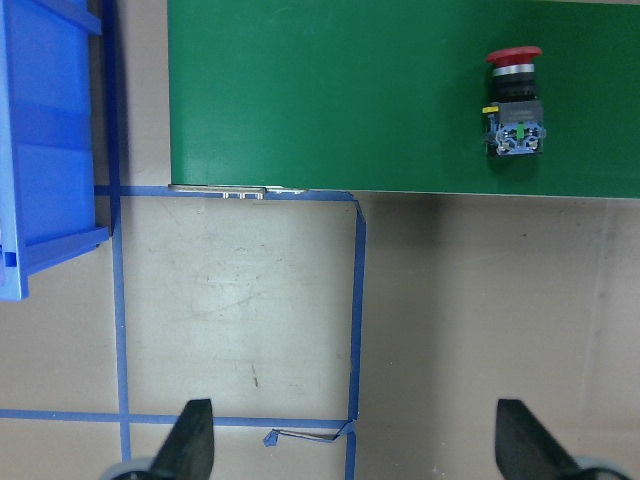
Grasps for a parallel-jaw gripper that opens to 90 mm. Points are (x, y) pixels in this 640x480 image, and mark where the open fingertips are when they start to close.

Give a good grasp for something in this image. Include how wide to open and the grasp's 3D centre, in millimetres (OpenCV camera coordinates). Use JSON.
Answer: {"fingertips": [[467, 108], [544, 102]], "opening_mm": 60, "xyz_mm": [143, -107, 361]}

